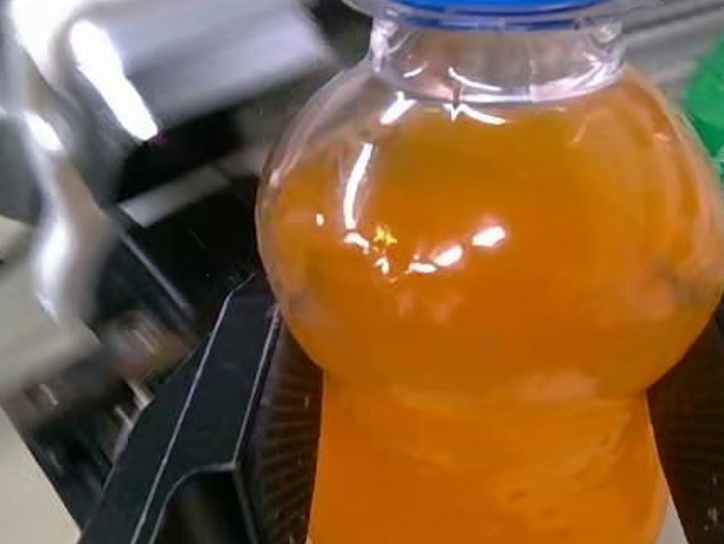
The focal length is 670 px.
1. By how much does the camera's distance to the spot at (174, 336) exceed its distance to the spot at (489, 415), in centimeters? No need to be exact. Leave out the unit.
6
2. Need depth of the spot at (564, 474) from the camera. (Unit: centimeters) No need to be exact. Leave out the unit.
8
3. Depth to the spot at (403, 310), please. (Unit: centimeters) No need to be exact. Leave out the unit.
6
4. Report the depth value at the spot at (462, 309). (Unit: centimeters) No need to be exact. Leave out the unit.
6
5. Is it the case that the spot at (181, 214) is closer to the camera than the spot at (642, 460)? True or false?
false
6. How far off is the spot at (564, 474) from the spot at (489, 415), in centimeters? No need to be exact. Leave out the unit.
2
